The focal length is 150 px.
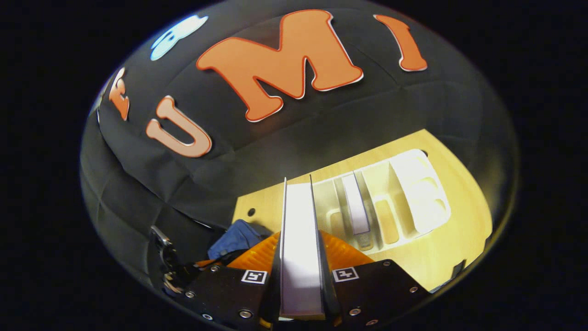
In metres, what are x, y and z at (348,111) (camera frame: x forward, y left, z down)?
(0.392, -0.163, -0.196)

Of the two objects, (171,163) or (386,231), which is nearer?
(386,231)

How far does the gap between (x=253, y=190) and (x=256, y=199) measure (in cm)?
6.2

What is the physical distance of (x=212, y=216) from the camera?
2.461 feet

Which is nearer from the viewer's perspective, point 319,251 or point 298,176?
point 319,251

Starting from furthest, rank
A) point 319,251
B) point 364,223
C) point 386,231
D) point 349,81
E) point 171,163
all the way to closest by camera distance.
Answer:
1. point 171,163
2. point 386,231
3. point 349,81
4. point 364,223
5. point 319,251

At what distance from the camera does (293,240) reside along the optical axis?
4.44 inches

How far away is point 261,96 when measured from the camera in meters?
0.33

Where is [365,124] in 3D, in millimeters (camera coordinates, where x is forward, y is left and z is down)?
(443, -243, -175)

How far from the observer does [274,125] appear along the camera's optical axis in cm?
41.9

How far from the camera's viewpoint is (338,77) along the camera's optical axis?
0.29 metres

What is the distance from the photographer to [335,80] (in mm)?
296

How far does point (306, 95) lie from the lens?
33.5cm

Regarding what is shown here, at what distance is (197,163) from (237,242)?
408 mm

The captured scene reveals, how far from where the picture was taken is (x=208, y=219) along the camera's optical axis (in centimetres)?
74.4

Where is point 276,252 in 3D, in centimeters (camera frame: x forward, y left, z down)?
(10.1, 1.5, 7.7)

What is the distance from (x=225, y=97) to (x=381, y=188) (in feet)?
1.79

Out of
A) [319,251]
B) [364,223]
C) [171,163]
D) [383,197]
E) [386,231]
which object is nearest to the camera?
[319,251]

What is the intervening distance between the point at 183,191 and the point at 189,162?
21.2 centimetres

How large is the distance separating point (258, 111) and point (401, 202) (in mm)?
485

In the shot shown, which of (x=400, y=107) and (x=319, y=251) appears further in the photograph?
(x=400, y=107)

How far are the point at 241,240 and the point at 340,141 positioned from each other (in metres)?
0.56

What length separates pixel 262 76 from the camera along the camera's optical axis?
0.906ft
